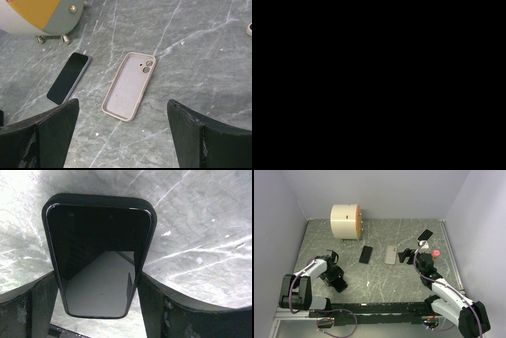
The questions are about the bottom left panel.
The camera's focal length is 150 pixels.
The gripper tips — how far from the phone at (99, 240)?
~0.050 meters.
